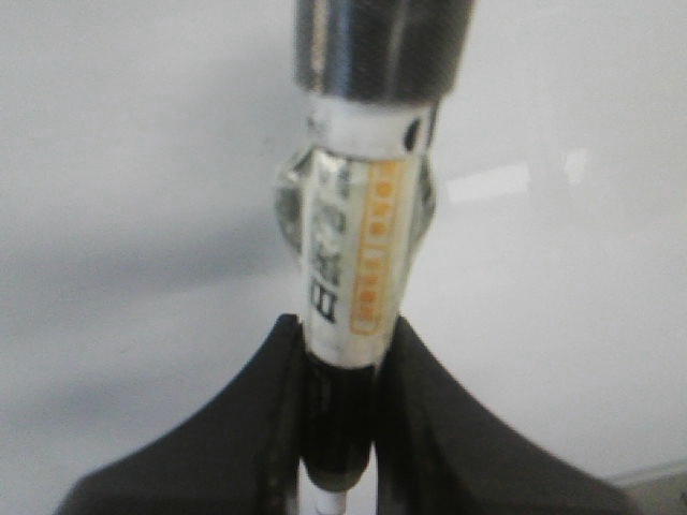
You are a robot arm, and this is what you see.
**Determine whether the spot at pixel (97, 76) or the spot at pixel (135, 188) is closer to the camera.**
the spot at pixel (97, 76)

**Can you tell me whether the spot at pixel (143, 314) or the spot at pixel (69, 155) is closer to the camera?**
the spot at pixel (69, 155)

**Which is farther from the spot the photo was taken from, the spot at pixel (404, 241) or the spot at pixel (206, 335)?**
the spot at pixel (206, 335)

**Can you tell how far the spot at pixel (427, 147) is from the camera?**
roughly 0.155 m

